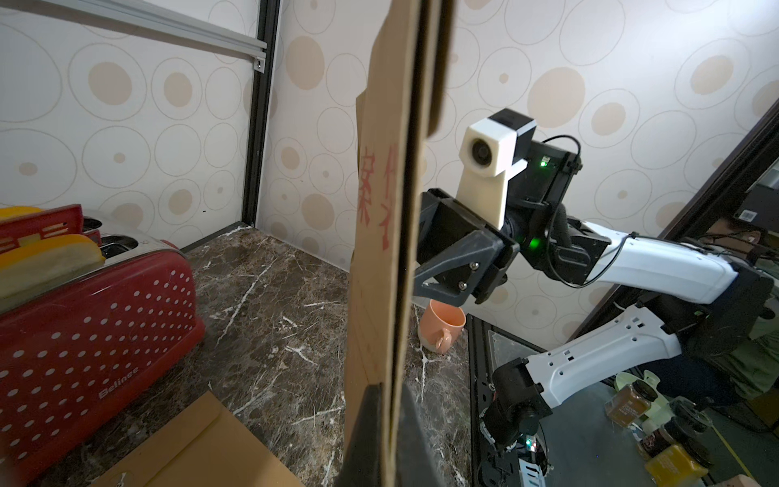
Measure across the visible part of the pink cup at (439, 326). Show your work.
Physical size ≈ 9.0 cm
Edge pixels: (420, 319), (459, 335)
Size in pixels = sqrt((459 - 420)^2 + (335 - 319)^2) = 42 px
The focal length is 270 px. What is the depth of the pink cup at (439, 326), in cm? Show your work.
Depth = focal length * physical size / size in pixels = 270 * 9.0 / 42 = 57.9 cm
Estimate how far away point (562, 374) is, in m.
0.441
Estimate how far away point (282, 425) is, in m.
0.414
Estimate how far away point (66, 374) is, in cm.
28.2
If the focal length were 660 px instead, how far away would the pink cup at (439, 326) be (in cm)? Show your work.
Depth = focal length * physical size / size in pixels = 660 * 9.0 / 42 = 141.4 cm
